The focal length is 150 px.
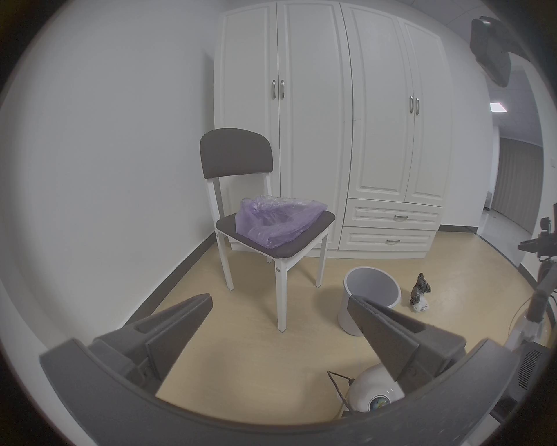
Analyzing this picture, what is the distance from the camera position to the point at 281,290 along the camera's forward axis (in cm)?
45.1

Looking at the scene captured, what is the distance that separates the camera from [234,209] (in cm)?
98.4

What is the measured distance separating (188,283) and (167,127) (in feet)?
3.064

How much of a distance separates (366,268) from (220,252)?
66.5cm

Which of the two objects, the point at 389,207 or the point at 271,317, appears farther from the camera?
the point at 389,207

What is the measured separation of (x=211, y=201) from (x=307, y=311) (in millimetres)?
661

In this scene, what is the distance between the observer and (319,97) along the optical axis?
2.079 ft

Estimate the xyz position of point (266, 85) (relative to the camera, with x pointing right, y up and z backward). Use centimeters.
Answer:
(-6.2, 75.4, -64.0)

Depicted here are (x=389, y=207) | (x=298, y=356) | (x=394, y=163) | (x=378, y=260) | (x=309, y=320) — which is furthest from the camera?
(x=378, y=260)

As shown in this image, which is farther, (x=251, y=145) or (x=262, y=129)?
(x=262, y=129)

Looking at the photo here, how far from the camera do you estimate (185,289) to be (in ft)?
2.514

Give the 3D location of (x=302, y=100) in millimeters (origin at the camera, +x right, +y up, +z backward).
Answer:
(127, 652, -656)

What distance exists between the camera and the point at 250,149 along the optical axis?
0.648 m

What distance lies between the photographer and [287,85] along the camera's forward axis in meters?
0.627

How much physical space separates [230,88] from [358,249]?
1314mm

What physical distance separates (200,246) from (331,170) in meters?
1.045

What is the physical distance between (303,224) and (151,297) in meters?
0.843

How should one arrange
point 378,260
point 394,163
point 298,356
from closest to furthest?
point 298,356
point 394,163
point 378,260

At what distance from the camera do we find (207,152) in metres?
0.497

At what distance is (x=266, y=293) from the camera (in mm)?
767

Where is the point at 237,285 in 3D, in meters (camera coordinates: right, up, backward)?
(-0.236, -0.356, -0.823)

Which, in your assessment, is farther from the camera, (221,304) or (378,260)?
(378,260)

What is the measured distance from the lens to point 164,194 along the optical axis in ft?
2.317
